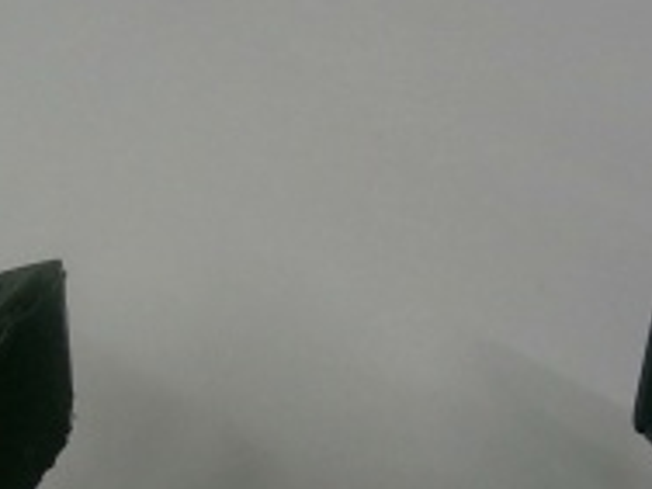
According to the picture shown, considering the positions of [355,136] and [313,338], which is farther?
[355,136]

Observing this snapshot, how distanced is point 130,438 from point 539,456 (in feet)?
0.26

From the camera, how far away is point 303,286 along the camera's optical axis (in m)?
0.17

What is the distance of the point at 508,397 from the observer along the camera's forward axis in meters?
0.15

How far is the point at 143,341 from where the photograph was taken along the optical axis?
0.509 feet

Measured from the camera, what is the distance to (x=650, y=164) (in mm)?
202

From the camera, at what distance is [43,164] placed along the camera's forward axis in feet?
0.62

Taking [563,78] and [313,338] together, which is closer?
[313,338]

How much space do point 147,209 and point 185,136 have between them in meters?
0.03

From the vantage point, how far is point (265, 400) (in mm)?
148

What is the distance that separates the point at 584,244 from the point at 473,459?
0.214ft

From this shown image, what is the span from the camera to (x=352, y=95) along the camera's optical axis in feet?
0.70

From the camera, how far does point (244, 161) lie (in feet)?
0.64

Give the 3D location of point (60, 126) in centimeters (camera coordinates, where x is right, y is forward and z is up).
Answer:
(-7.1, 19.8, 3.1)

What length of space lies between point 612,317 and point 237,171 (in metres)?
0.09

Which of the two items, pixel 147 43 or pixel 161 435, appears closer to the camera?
pixel 161 435

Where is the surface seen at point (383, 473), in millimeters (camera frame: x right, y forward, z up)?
(10, 140, -43)

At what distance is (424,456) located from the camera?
14.2 cm

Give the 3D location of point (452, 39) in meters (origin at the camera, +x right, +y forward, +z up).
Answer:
(0.038, 0.235, 0.062)

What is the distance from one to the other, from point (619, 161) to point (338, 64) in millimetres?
82
